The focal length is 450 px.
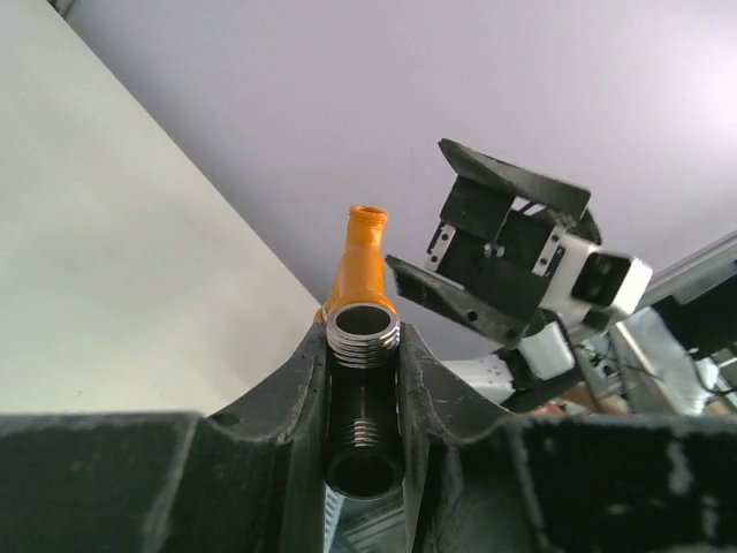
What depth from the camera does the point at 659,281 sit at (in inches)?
30.37

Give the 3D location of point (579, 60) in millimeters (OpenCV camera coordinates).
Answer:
(315, -329, 672)

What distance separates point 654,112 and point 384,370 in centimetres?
74.9

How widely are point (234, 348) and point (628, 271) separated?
0.480m

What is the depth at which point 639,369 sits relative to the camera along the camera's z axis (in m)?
0.907

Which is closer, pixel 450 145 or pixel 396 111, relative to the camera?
pixel 450 145

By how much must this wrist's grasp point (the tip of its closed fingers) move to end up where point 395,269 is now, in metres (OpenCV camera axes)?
(0.018, -0.024, 0.149)

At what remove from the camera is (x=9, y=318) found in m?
0.403

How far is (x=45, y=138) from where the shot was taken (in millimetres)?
556

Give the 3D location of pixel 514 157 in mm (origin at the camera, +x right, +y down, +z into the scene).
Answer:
(238, -200, 746)

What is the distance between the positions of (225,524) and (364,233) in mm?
173

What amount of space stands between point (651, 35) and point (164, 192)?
0.756 m

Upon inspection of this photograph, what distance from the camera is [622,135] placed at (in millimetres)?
703

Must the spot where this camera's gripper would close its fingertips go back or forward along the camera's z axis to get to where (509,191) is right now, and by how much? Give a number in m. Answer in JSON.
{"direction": "forward", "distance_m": 0.187}

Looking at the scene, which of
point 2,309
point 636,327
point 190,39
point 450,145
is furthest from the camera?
point 636,327

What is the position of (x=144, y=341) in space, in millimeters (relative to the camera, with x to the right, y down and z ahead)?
(-255, 72, 501)

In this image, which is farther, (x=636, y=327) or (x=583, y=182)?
(x=636, y=327)

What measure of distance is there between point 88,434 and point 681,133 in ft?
2.809

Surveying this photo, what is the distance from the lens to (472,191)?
0.357 m

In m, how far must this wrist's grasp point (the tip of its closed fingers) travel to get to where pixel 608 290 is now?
0.237

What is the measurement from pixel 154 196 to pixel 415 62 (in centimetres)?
45.3

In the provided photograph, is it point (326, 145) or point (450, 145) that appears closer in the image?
point (450, 145)

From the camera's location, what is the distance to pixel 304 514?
0.080m

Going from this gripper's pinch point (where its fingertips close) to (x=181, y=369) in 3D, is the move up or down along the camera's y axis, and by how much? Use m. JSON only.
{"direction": "down", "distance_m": 0.088}

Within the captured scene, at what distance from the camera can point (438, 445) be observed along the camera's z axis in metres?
0.061

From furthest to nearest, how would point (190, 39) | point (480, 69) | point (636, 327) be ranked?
point (636, 327) > point (190, 39) > point (480, 69)

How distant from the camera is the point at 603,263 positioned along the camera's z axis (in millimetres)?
326
